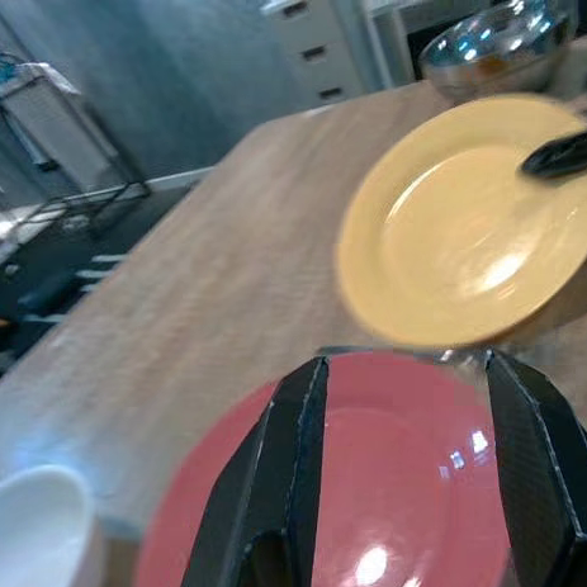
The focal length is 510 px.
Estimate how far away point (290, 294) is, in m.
0.478
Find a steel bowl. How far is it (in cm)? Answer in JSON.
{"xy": [506, 50], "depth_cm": 53.1}
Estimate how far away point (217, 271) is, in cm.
58.1
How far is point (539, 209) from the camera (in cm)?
36.7
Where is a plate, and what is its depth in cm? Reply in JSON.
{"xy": [458, 244], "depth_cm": 39.3}
